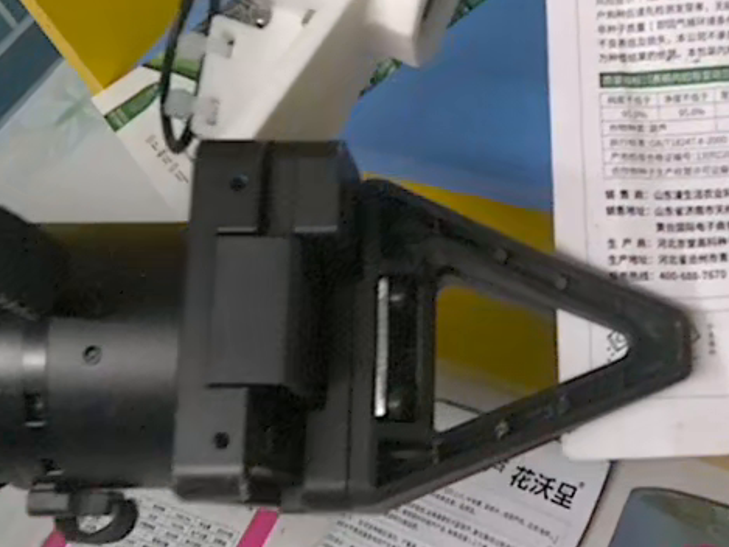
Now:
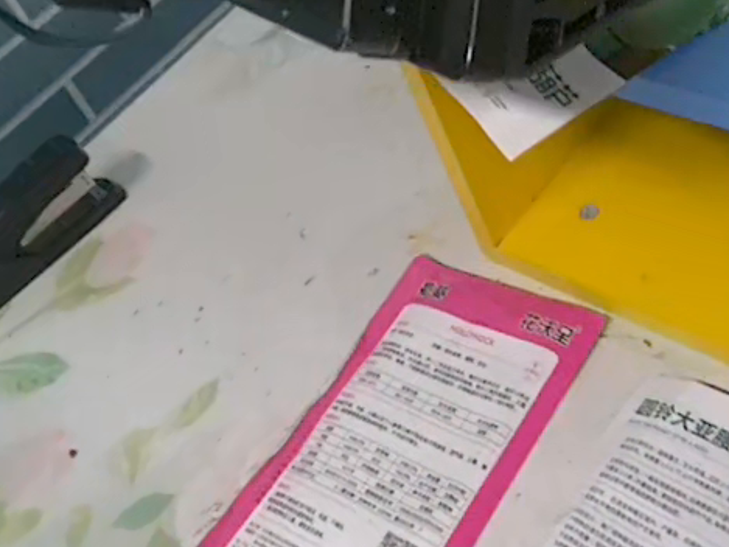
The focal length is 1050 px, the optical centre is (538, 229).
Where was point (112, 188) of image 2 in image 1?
out of view
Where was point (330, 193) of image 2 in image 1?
hidden
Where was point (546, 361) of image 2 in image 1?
hidden
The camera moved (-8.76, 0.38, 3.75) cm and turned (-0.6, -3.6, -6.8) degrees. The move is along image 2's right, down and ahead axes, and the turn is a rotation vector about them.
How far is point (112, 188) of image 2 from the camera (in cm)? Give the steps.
In image 1: out of view, so can't triangulate
Depth by eye ≈ 63.4 cm
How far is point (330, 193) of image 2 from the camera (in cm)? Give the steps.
In image 1: hidden, so can't triangulate
Depth by eye ≈ 58.2 cm
